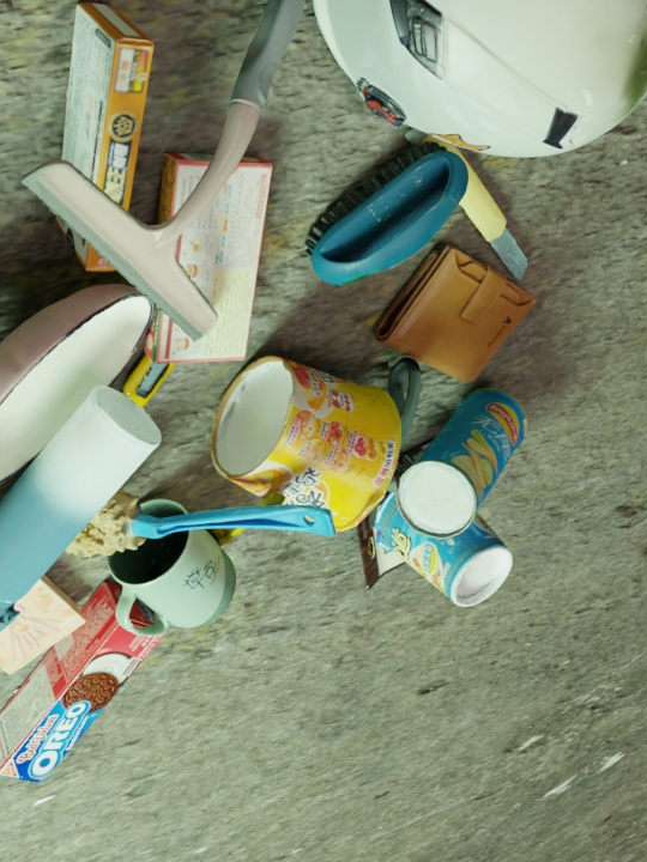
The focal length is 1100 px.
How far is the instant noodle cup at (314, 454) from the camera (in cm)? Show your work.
Edge pixels: (213, 426), (410, 426)
Physical span parallel to the image plane ≈ 16.6 cm
Span in pixels = 410 − 213 = 197 px
Depth = focal length × physical span ÷ span in pixels = 1100 × 16.6 ÷ 197 = 92.7 cm
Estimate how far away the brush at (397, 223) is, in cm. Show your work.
Edge pixels: (315, 272), (464, 161)
Physical span parallel to the image plane ≈ 14.5 cm
Span in pixels = √((464 − 315)² + (272 − 161)²) = 186 px
Depth = focal length × physical span ÷ span in pixels = 1100 × 14.5 ÷ 186 = 85.8 cm
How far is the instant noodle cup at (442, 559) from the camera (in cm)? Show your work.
Edge pixels: (378, 507), (503, 583)
Physical span parallel to the image plane ≈ 13.9 cm
Span in pixels = √((503 − 378)² + (583 − 507)²) = 146 px
Depth = focal length × physical span ÷ span in pixels = 1100 × 13.9 ÷ 146 = 104.7 cm
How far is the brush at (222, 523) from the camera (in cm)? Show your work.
Edge pixels: (69, 545), (333, 521)
Physical span parallel to the image plane ≈ 21.1 cm
Span in pixels = √((333 − 69)² + (545 − 521)²) = 265 px
Depth = focal length × physical span ÷ span in pixels = 1100 × 21.1 ÷ 265 = 87.6 cm
